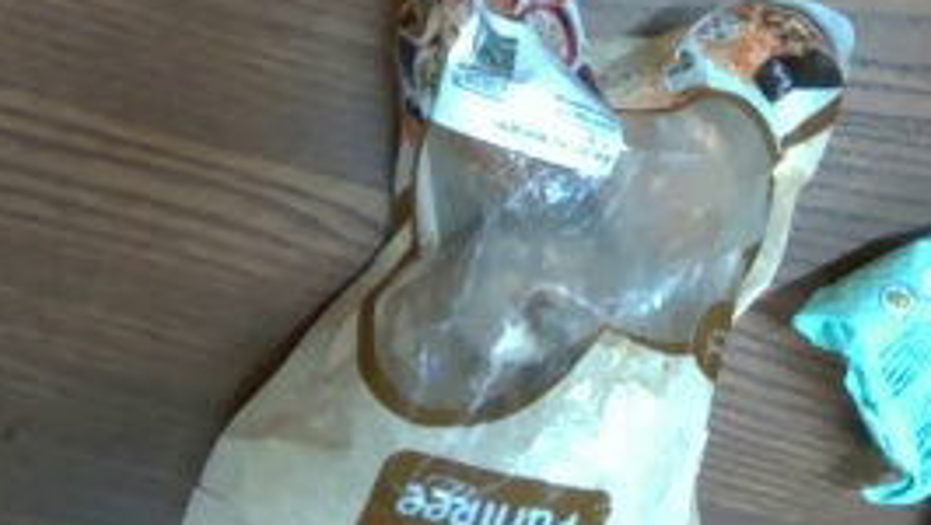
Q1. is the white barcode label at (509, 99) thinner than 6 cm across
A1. yes

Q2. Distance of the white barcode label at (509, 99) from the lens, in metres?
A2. 0.290 m

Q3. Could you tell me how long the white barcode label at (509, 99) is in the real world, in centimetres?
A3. 4.6 cm

